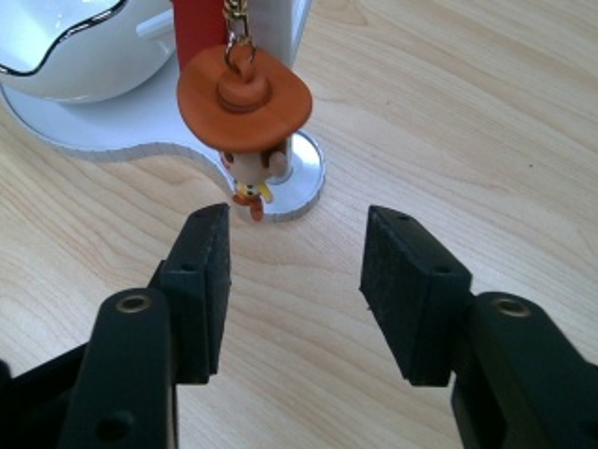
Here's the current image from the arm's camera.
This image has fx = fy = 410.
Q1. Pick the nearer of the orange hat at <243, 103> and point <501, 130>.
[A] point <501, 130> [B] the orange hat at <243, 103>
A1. [B] the orange hat at <243, 103>

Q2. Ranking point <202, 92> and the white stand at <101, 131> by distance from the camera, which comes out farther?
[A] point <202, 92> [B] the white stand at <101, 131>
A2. [B] the white stand at <101, 131>

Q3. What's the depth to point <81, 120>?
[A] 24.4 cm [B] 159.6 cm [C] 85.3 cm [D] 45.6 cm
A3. [A] 24.4 cm

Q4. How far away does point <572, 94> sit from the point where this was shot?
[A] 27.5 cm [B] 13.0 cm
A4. [A] 27.5 cm

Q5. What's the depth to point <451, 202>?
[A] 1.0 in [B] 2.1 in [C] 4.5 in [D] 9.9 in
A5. [D] 9.9 in

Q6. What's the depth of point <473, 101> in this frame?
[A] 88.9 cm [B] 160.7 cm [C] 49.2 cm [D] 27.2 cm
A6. [D] 27.2 cm

